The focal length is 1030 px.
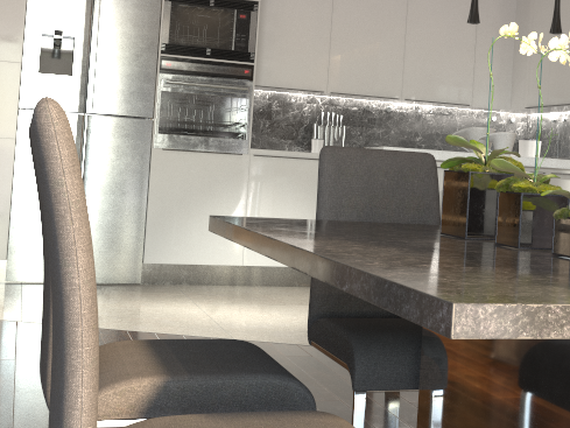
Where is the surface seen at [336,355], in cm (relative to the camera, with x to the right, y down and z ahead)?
(13, 36, 270)

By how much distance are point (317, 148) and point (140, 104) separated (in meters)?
1.40

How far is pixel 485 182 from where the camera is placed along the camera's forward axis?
2.23 meters

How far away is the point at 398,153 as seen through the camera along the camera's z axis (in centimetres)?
309

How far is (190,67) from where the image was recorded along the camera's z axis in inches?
292

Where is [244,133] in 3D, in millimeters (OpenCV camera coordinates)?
(-289, -585, 7550)

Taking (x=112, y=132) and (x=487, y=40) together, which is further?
(x=487, y=40)

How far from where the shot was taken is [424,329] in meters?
2.44

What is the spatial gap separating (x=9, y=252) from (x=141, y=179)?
0.97 meters

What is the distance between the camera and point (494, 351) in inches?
81.0

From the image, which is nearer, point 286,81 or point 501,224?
point 501,224

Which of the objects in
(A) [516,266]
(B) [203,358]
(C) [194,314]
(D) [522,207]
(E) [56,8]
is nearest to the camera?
(A) [516,266]

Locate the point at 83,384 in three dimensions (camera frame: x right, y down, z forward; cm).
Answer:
(-23, 20, 129)

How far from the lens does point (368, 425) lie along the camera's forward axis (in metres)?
3.69

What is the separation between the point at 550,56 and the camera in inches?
80.6

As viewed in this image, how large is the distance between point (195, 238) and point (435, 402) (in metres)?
5.25

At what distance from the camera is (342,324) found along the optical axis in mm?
2734

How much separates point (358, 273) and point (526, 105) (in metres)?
6.87

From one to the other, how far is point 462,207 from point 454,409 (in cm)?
44

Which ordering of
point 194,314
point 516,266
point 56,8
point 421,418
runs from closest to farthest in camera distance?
point 516,266 < point 421,418 < point 194,314 < point 56,8

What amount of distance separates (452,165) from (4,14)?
5.46m

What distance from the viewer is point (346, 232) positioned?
226cm

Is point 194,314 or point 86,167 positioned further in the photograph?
point 86,167
